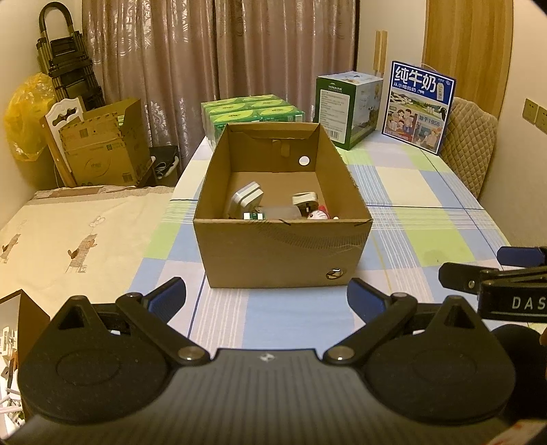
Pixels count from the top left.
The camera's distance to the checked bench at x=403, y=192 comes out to 566 mm.
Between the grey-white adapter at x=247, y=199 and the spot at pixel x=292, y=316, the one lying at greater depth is the grey-white adapter at x=247, y=199.
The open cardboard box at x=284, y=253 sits 318 mm from the camera.
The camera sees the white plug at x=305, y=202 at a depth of 469 mm.
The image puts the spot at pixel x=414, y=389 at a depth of 41 mm.
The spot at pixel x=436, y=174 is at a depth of 638 mm.
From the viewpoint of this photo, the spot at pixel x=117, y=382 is 43 mm away.
